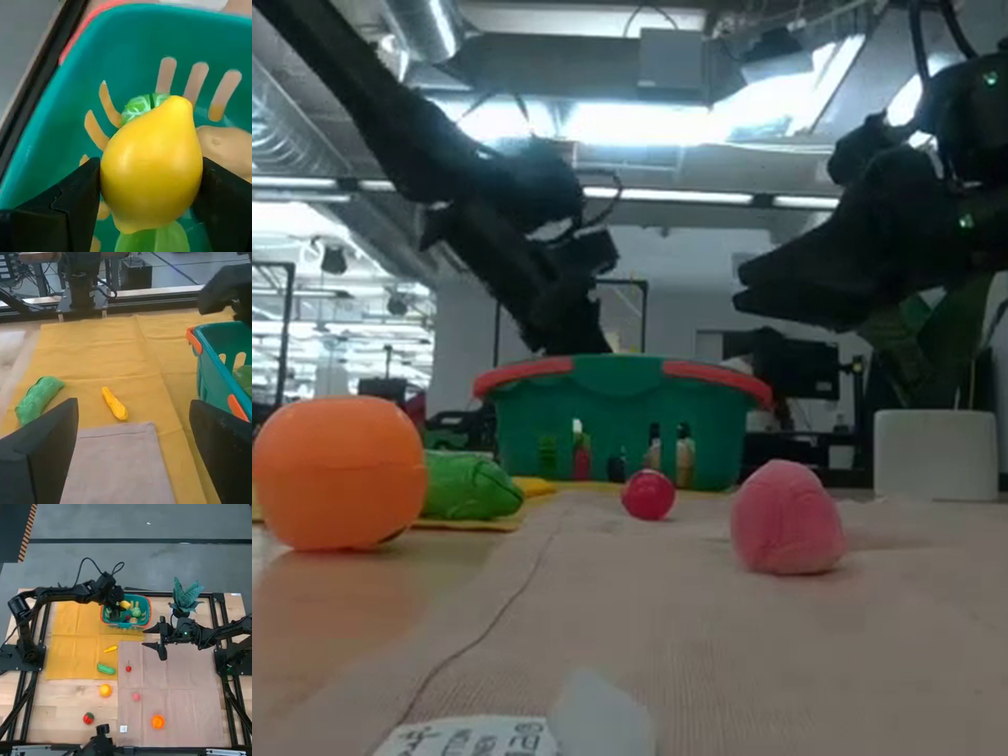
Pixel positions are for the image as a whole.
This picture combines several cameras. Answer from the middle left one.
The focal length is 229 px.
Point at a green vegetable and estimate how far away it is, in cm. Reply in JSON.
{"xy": [37, 398], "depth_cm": 29.2}
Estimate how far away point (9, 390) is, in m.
0.344
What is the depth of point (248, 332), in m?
0.284
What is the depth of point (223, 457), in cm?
8.1
